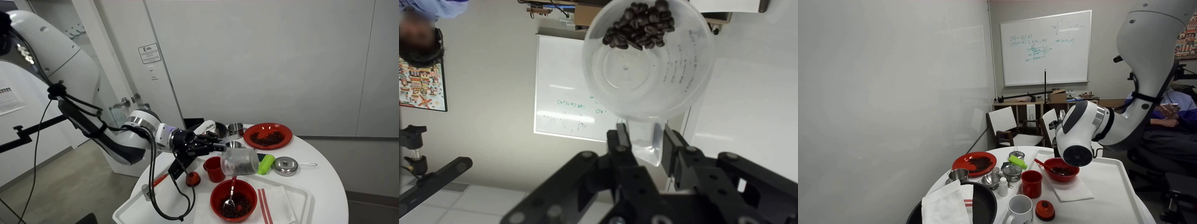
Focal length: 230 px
(1) Out of the spot at (773, 202) and the spot at (485, 149), which is closer in? Reply in plain English.
Solution: The spot at (773, 202) is closer to the camera.
(2) Please tell me the depth of the spot at (531, 35) as seen from the camera. Reply in plain English.
Solution: The depth is 2.44 m.
(3) Distance between the spot at (567, 22) and the spot at (734, 61) please
Reply in plain English.
Solution: I get 1.64 m.
(4) between the spot at (675, 139) and the spot at (458, 63) which is further from camera
Reply in plain English.
Solution: It would be the spot at (458, 63).
(5) please estimate depth for the spot at (734, 61)
Reply in plain English.
Solution: 1.26 m.
(6) Is the spot at (567, 22) out past 6 m from the camera? Write 1 for yes and 0 for no.
Solution: 0
(7) The spot at (485, 149) is how far from the spot at (773, 202)? Reply in plain English.
Solution: Around 3.43 m, point to point.
